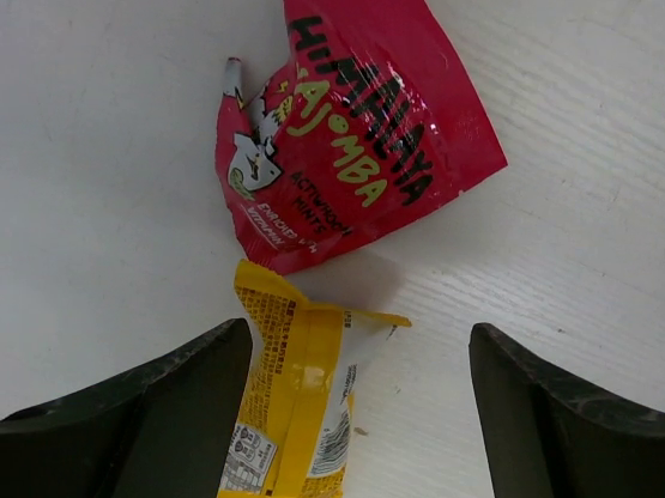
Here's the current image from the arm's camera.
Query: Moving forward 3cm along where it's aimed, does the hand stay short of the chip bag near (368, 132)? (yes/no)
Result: yes
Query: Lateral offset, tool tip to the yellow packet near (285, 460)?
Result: 3.2cm to the left
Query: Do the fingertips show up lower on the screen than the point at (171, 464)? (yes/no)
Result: no
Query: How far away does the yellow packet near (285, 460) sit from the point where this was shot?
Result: 19.6cm
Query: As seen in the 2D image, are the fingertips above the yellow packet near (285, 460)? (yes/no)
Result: yes
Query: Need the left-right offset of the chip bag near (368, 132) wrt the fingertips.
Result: 0.3cm to the right
